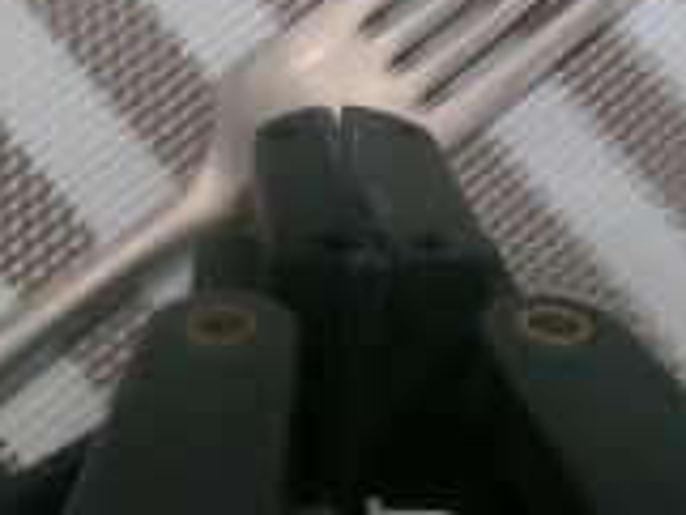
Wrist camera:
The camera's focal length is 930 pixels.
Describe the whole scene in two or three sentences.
A dark gripper with two jaws reaches up from the bottom of the view, its tips over a metal fork. The fork lies diagonally, with its tines towards the upper right, on a woven surface with white and grey-brown stripes.
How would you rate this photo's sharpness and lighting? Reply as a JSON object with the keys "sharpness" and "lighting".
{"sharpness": "blurry", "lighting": "dim"}
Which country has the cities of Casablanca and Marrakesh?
Casablanca and Marrakesh are both in Morocco.
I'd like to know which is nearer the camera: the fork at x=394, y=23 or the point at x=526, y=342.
the point at x=526, y=342
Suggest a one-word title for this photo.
Gripping
